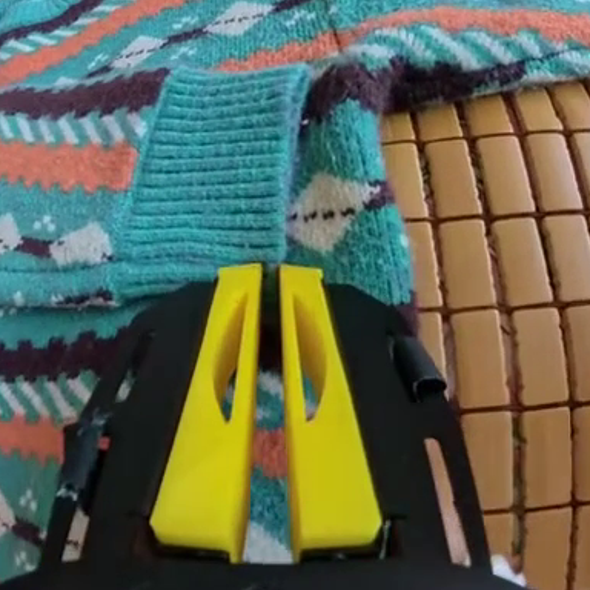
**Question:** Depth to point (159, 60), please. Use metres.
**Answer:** about 0.245 meters

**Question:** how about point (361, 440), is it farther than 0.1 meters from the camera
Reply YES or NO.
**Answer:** NO

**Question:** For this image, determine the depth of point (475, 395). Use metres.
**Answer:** about 0.168 meters

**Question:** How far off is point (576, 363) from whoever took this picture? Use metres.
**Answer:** about 0.161 meters

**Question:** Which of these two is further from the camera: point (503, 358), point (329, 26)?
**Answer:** point (329, 26)

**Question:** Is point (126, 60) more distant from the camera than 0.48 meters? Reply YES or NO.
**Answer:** NO

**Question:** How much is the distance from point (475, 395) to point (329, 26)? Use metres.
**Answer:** about 0.202 meters

